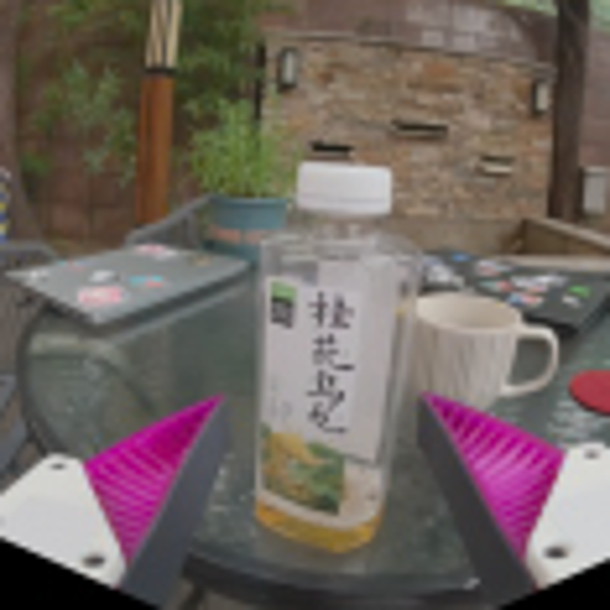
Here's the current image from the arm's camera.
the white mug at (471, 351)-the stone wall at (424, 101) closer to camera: the white mug
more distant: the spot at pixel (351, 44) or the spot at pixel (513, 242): the spot at pixel (513, 242)
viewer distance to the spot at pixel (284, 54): 2.88 m
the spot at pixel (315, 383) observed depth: 0.17 m
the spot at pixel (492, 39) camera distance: 2.99 m
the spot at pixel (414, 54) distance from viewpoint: 2.99 m
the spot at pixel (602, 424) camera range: 0.29 m
